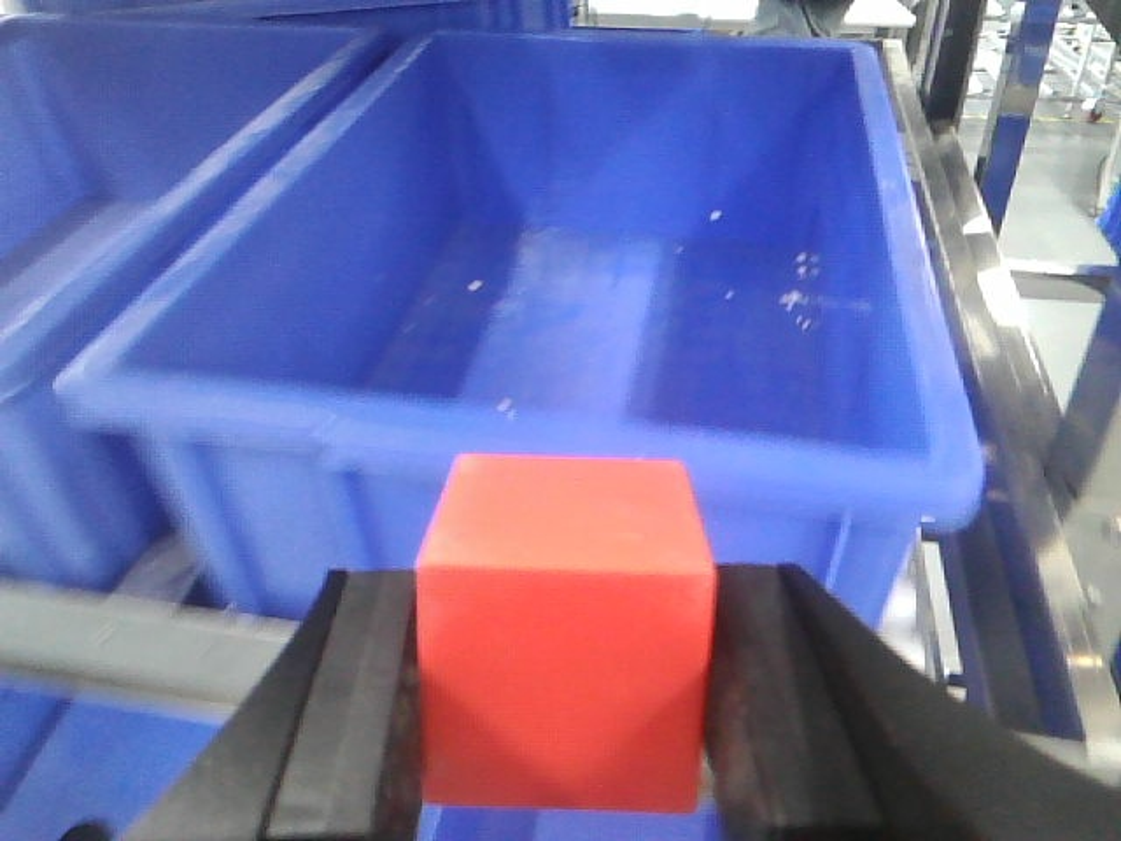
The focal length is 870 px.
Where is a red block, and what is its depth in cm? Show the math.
Location: (564, 633)
Opposite edges: (417, 628), (711, 637)
Apparent size = √((711 - 417)² + (637 - 628)²) = 294 px
True size ≈ 3.4 cm
Depth = focal length · true size / apparent size = 870 · 3.4 / 294 = 10.1 cm
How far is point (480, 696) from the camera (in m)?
0.104
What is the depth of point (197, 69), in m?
0.722
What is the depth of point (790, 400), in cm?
57.3
